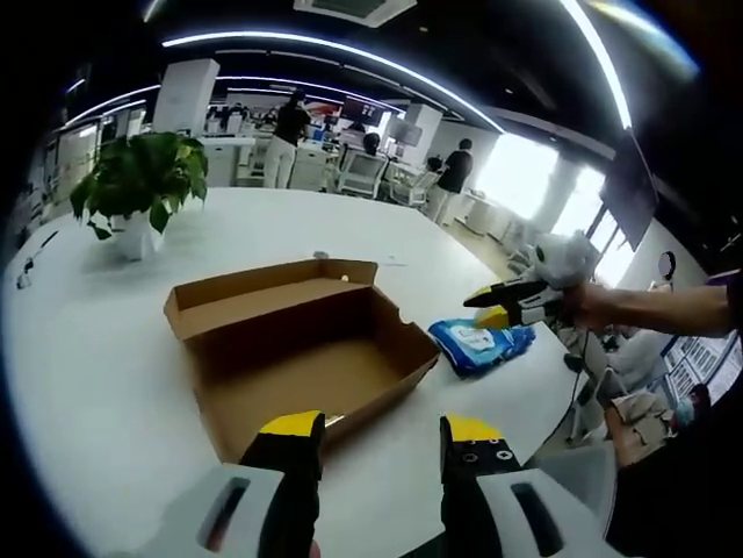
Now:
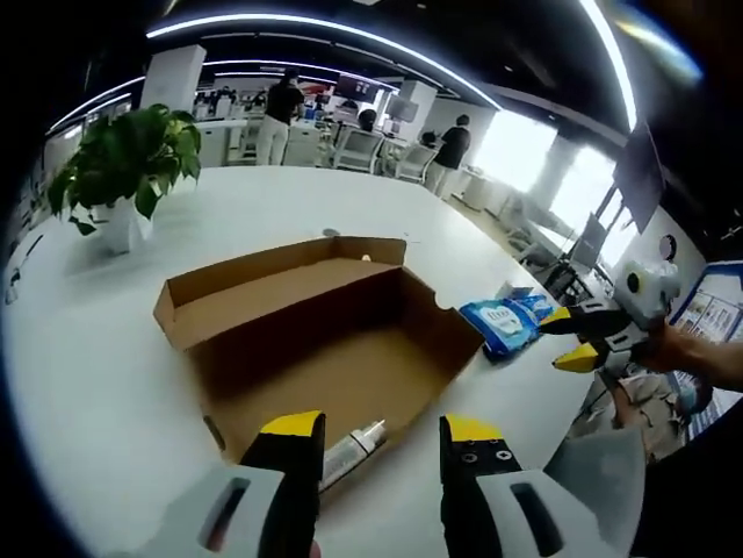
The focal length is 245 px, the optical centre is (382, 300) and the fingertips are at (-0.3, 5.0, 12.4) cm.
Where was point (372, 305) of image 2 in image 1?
[345, 318]
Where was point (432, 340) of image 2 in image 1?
[397, 350]
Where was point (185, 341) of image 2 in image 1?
[185, 333]
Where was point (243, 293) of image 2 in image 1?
[238, 302]
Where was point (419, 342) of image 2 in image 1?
[387, 352]
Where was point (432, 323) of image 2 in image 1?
[397, 336]
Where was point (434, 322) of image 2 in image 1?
[399, 335]
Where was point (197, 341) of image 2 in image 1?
[196, 333]
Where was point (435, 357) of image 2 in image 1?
[398, 366]
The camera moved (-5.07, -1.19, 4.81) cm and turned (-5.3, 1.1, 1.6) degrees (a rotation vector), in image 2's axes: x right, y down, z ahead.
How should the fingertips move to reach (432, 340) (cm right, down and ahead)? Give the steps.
Same point in image 1: (397, 350)
Lens distortion: small
Corrected for the turn = (397, 350) rotated by (5.3, -1.1, -1.6) degrees = (393, 326)
Disparity in x = 393 - 432 = -39 px
Pixels from centre = 393 - 382 = 11 px
Depth = (focal length × move right - pixels from centre × move ahead) / disparity = (245 × (-5.07) - 11 × 4.81) / (-39) = (-1242.15 - 52.91) / (-39) = -1295.06 / (-39) = 33.2 cm
Right of the camera = (x - centre x) × depth / focal length = (432 - 382) × 33.2 / 245 = 6.8 cm
Down from the camera = (y - centre y) × depth / focal length = (340 - 300) × 33.2 / 245 = 5.4 cm
Offset = (right, down, depth) - fingertips = (6.8, 5.4, 33.2) - (-0.3, 5.0, 12.4) = (7.1, 0.4, 20.8) cm
Would the fingertips close on that exact spot? no
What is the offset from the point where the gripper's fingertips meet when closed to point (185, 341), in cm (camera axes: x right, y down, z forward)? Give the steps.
Same point in image 1: (185, 333)
Lens distortion: too large to triangulate
Estimated depth ≈ 16.2 cm
Right of the camera ≈ -17.4 cm
Down from the camera ≈ 3.5 cm
Offset = (right, down, depth) - fingertips = (-17.4, 3.5, 16.2) - (-0.3, 5.0, 12.4) = (-17.1, -1.5, 3.8) cm
Would the fingertips close on that exact spot? no
